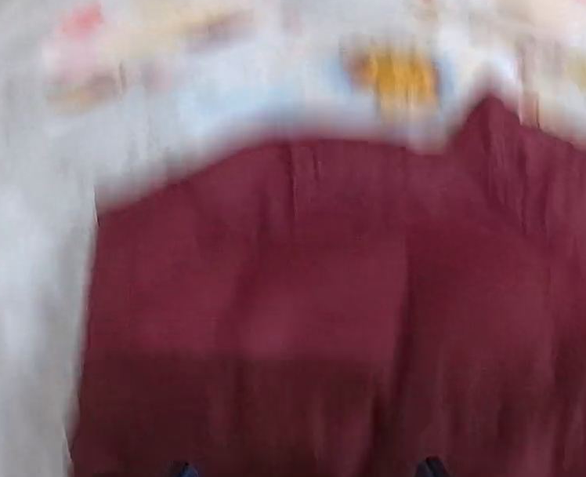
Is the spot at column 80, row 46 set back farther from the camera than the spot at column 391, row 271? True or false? true
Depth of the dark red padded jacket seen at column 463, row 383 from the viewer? Around 0.155 meters.
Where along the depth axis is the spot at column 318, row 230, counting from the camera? 0.201 meters.
